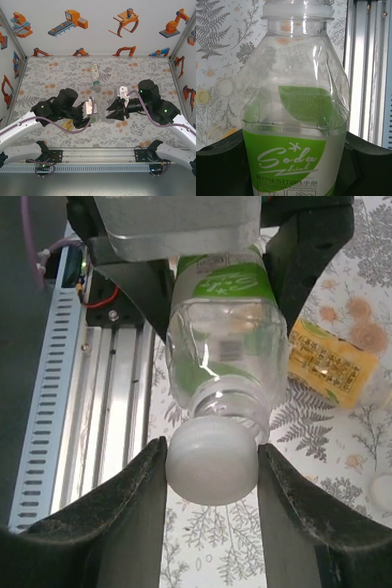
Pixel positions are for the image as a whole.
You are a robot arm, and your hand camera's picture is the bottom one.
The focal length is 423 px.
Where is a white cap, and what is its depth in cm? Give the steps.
Location: (212, 461)
Opposite edges: (212, 416), (212, 505)
Span in pixels = 505 - 416 = 89 px
True span: about 3.1 cm
Depth = focal length * true span / span in pixels = 423 * 3.1 / 89 = 14.7 cm
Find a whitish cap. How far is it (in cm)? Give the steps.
Location: (390, 490)
Opposite edges: (389, 475), (389, 513)
Span in pixels = 513 - 475 = 38 px
True span: about 3.9 cm
Depth = focal length * true span / span in pixels = 423 * 3.9 / 38 = 43.4 cm
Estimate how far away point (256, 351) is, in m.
0.18
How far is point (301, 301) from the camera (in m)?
0.21
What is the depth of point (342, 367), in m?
0.42
